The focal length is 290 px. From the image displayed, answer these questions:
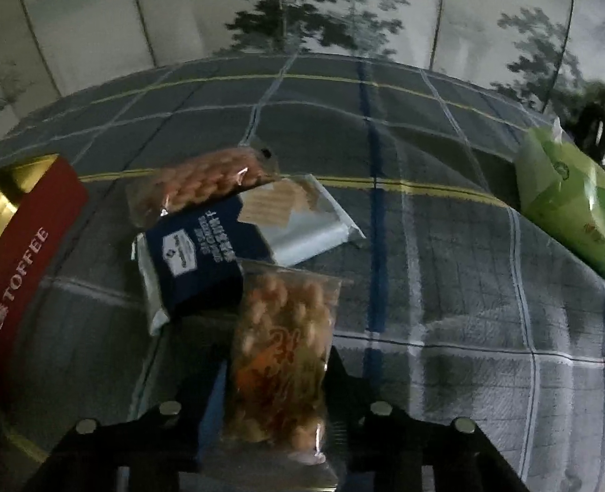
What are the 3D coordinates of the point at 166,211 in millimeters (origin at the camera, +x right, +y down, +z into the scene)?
(-80, -22, 157)

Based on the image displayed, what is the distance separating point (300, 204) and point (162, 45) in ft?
3.480

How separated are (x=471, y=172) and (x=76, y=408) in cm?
32.8

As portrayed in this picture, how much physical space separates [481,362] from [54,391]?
23.6 centimetres

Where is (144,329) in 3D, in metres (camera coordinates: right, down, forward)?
(-0.082, 0.042, 0.129)

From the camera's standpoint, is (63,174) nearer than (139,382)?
No

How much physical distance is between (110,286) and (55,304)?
0.048 meters

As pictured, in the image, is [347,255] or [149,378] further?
[347,255]

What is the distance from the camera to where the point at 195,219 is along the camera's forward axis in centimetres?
15.5

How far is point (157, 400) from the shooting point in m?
0.108

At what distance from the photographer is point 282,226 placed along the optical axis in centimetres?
15.1

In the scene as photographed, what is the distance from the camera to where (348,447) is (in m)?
0.065

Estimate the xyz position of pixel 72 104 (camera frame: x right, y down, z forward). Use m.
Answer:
(-0.443, -0.305, 0.386)

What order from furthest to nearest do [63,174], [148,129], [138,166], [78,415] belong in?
1. [148,129]
2. [138,166]
3. [63,174]
4. [78,415]

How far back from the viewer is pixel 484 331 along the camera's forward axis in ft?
0.427

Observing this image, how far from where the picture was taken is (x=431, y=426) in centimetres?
6.7

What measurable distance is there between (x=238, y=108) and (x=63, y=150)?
0.242 meters

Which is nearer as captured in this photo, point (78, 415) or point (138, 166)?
point (78, 415)

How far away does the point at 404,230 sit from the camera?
17.1cm

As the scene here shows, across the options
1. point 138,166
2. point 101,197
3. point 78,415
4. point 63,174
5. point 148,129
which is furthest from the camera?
point 148,129

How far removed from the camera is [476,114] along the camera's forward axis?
30.0cm

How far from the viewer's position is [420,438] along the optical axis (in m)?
0.061

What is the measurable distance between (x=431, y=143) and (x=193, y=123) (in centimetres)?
23.0
